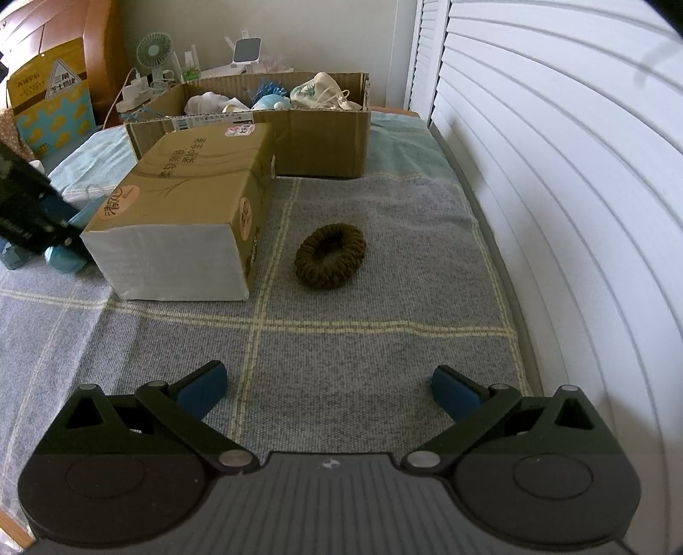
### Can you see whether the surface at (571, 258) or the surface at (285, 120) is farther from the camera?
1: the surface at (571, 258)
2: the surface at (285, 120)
2

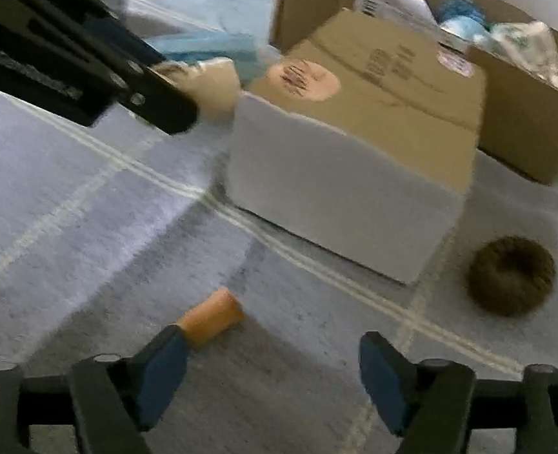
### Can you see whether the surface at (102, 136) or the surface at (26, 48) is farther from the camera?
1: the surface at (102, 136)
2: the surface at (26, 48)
1

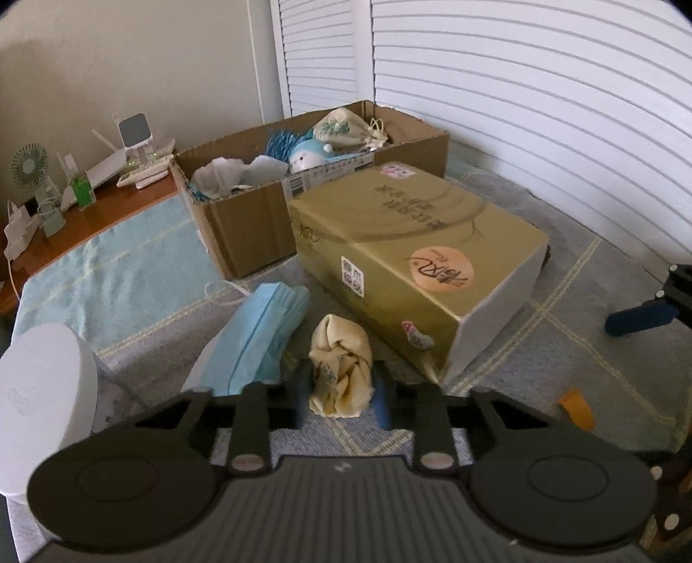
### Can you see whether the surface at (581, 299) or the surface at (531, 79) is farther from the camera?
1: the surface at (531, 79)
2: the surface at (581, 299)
1

